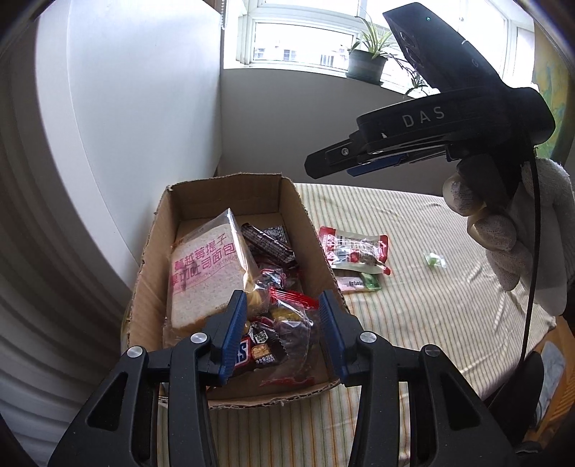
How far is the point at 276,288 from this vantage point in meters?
0.18

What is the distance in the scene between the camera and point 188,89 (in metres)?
0.33

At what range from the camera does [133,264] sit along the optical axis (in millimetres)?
200

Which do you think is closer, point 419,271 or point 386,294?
point 386,294

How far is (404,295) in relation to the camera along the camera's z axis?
0.24 meters

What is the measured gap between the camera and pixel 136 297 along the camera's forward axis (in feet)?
0.48

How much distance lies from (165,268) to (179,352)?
0.18 m

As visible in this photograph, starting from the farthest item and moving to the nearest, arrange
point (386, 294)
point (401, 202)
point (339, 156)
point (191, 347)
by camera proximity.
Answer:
point (401, 202) > point (386, 294) > point (339, 156) > point (191, 347)

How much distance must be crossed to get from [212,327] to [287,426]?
138mm

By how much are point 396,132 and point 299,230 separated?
0.18 meters

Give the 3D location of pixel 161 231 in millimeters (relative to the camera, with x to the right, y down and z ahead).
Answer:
(-139, -8, 223)

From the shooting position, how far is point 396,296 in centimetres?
24.1

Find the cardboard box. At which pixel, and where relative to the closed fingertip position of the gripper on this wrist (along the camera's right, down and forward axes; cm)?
(230,391), offset (-4.6, 9.8, 2.3)

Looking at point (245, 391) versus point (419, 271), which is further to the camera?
point (419, 271)

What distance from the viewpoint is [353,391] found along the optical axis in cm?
16.2

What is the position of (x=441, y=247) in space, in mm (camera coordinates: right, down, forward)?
(271, 16, 309)

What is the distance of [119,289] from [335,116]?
2.512ft

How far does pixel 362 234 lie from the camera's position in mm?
313
